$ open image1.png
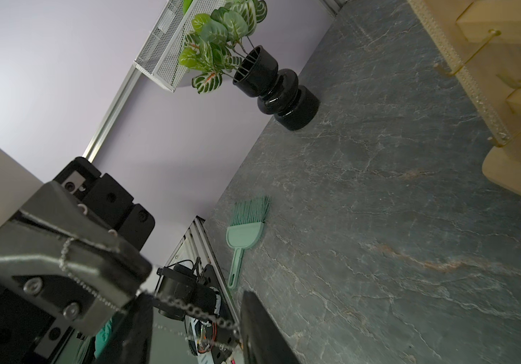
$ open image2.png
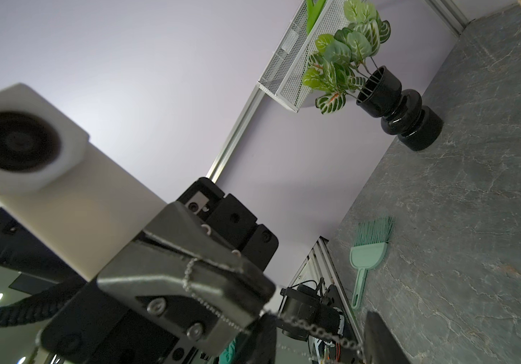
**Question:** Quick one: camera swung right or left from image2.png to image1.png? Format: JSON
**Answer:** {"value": "right"}

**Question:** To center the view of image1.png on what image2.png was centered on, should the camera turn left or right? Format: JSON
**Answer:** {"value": "left"}

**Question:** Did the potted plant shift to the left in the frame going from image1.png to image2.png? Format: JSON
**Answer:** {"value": "no"}

